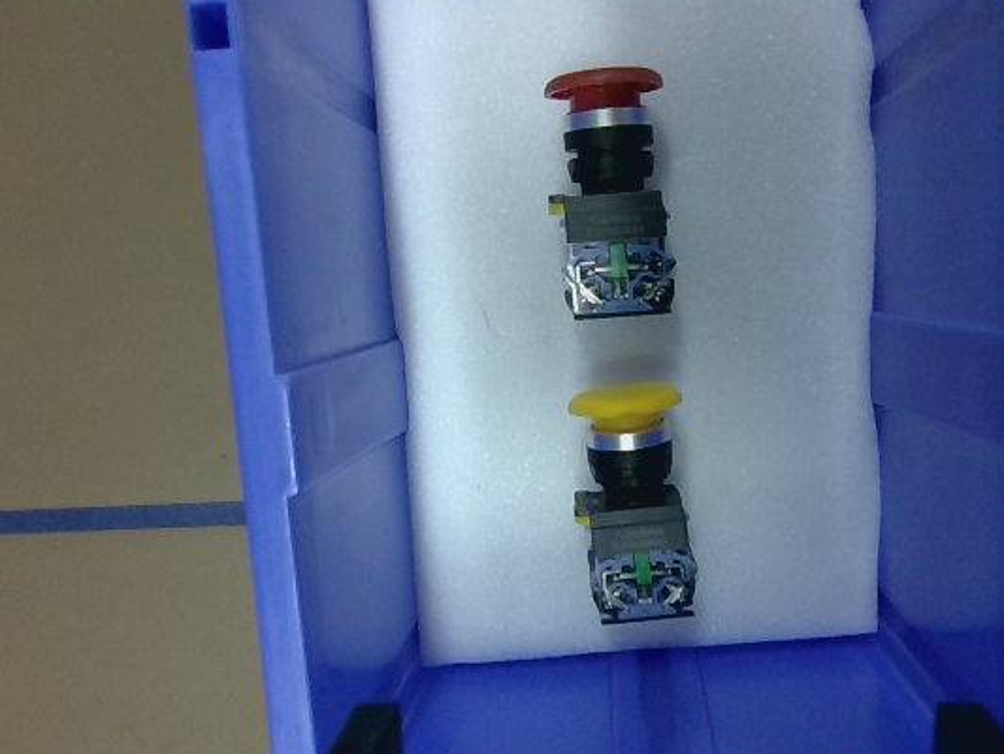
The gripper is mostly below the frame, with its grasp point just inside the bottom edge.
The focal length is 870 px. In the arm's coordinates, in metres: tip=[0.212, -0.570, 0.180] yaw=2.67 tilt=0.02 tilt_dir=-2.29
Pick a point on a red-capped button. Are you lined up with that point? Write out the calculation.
Red-capped button: at (605, 87)
Spot straight below the gripper: (646, 542)
Error right in the image ≈ -0.011 m
Error up in the image ≈ 0.146 m
Image right, in the arm's axes = (cos(yaw), sin(yaw)) = (cos(2.67), sin(2.67)) = (-0.891, 0.454)
Image up, in the arm's axes = (-sin(yaw), cos(yaw)) = (-0.454, -0.891)
Move = error right * image right + error up * image up = -0.011 * (-0.891, 0.454) + 0.146 * (-0.454, -0.891) = (-0.056, -0.135) m
Target = tip + move = (0.212, -0.570) + (-0.056, -0.135) = (0.156, -0.705) m
Distance to move = sqrt((-0.056)^2 + (-0.135)^2) = 0.146 m
Lined up (within 0.02 m)? 0.146 >= 0.02, so no
